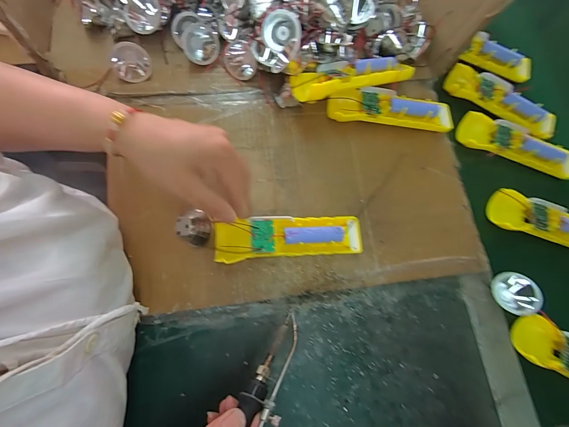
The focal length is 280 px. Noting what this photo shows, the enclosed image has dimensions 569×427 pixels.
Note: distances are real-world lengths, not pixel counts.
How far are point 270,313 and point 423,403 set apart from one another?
7.08 inches

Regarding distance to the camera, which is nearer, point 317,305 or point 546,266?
point 317,305

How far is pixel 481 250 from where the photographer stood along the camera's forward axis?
0.335m

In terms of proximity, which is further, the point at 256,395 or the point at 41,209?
the point at 256,395

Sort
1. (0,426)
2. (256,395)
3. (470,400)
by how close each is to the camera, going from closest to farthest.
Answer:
(0,426) → (256,395) → (470,400)

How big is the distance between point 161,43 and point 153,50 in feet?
0.047

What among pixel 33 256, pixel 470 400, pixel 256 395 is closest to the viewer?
pixel 33 256

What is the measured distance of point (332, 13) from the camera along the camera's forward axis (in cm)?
32.4

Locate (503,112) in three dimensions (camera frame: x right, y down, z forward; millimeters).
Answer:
(298, -137, 387)

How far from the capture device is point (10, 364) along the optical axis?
15.7cm

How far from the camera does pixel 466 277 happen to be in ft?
1.075

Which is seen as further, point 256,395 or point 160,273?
point 160,273

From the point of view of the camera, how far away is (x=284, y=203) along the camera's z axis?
345mm

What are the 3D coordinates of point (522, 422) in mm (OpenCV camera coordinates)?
(238, 209, 285)

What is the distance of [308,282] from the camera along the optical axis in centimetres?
32.0

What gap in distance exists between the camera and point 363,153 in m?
0.367

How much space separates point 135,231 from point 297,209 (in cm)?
18.6

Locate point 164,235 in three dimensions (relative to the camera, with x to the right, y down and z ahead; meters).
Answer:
(-0.136, 0.025, 0.323)

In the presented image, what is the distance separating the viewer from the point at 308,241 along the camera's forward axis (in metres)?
0.309

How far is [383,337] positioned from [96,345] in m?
0.270

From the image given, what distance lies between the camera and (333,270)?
325 mm

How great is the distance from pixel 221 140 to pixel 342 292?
207 mm

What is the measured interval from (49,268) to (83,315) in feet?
0.132
